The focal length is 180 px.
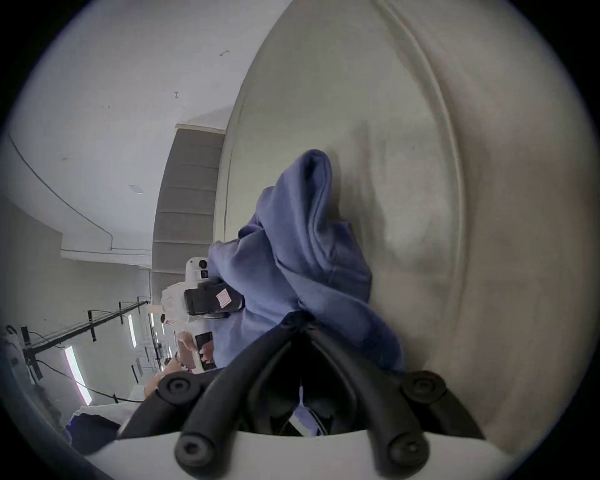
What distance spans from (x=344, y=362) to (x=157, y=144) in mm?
1693

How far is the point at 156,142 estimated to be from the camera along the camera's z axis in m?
0.954

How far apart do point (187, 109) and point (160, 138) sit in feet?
1.276

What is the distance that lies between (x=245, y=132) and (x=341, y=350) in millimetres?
404

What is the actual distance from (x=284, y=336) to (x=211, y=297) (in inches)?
6.74

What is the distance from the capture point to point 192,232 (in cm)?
85.5

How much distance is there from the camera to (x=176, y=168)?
0.840m

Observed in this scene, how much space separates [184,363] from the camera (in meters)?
0.250

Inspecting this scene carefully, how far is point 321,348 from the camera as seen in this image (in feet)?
0.228

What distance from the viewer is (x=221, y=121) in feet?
3.173

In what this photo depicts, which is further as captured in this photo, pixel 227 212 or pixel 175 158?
pixel 175 158

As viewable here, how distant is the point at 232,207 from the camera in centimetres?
37.2

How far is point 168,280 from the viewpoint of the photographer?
0.746m

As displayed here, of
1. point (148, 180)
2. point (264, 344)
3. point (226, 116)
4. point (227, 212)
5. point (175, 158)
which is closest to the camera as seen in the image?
point (264, 344)

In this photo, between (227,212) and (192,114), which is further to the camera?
(192,114)

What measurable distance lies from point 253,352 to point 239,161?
36.5 centimetres

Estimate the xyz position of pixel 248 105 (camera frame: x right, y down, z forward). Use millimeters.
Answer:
(-133, -347, 359)

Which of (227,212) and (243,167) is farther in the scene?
(227,212)

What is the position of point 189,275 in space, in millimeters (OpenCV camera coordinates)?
(-180, 58, 251)

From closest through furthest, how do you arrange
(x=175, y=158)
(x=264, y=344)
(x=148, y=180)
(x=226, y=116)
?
(x=264, y=344) < (x=175, y=158) < (x=226, y=116) < (x=148, y=180)

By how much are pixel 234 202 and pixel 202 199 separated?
28.21 inches

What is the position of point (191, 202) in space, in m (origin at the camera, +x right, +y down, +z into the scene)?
(-0.613, -0.216, 0.869)

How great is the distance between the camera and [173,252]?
2.579ft
